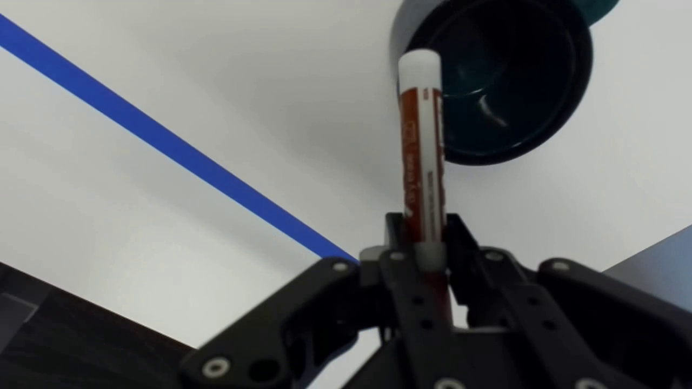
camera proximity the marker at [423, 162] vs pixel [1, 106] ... The marker at [423, 162]
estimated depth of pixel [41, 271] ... 43.2 cm
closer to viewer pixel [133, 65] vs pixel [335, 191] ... Pixel [133, 65]
